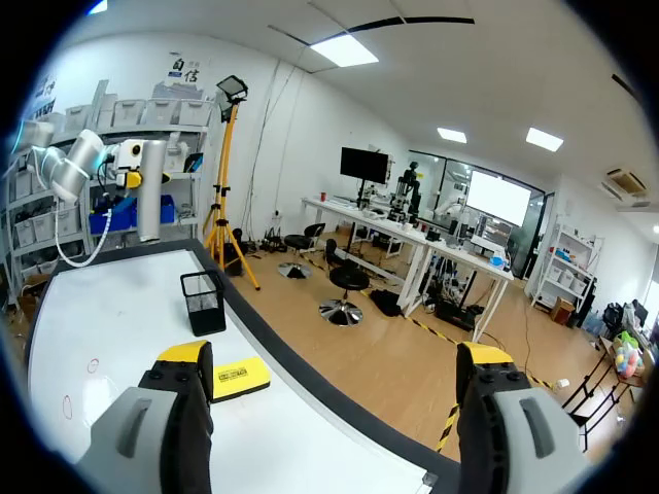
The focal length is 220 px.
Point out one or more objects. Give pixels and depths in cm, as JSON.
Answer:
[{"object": "eraser", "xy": [239, 378], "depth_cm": 25.6}, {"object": "probe", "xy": [152, 189], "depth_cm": 26.8}]

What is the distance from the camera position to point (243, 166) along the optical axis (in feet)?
7.748

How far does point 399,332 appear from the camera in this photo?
5.465ft

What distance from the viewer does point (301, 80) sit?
2.375m

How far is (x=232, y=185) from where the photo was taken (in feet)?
7.709

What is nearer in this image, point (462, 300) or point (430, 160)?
point (462, 300)

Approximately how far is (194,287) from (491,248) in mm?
2047

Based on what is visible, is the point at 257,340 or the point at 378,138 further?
the point at 378,138

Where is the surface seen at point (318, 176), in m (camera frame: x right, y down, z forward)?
(-0.256, -1.216, 3.351)

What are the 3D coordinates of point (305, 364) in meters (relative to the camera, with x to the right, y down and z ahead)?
(-0.052, 0.202, 0.349)

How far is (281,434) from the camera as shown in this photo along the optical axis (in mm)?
207

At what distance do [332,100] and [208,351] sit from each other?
148.89 inches

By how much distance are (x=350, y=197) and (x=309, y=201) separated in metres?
1.782

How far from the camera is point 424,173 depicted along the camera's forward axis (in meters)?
5.190

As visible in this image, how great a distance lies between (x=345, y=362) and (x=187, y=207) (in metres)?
2.079

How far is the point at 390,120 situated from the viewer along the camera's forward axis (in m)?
4.040

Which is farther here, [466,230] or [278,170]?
[278,170]

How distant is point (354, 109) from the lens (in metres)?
3.335
